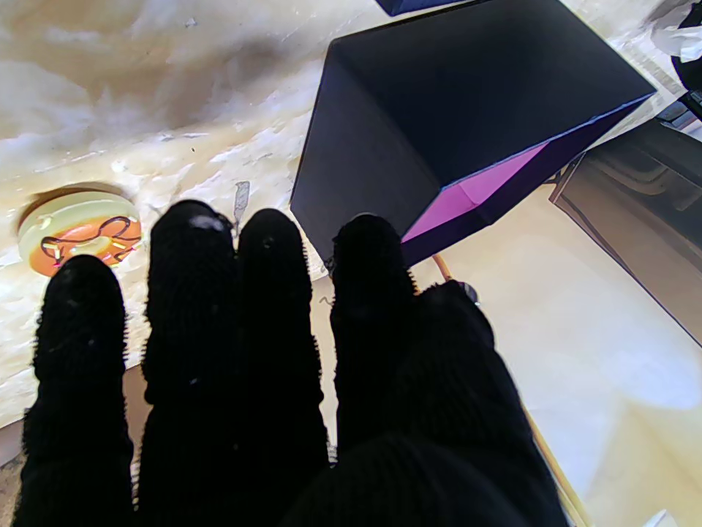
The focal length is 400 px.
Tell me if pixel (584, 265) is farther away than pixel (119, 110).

yes

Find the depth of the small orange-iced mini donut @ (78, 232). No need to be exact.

about 14 cm

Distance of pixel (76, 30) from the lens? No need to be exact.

about 10 cm

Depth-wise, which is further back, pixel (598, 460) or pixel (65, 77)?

pixel (598, 460)

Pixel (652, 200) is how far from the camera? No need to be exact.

about 77 cm

